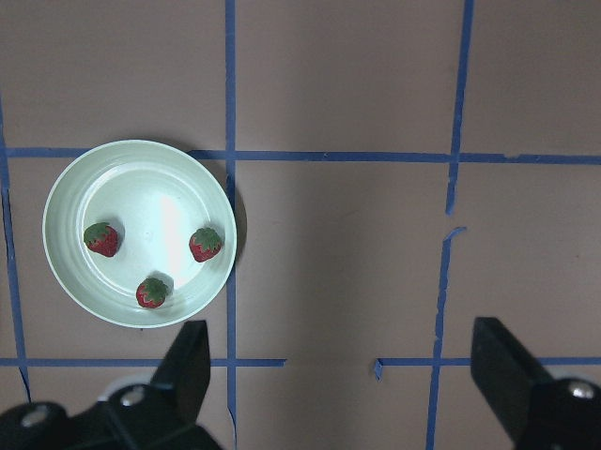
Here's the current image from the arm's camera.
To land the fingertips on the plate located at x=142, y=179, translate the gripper 192 mm to the left, 21 mm up and 308 mm forward.
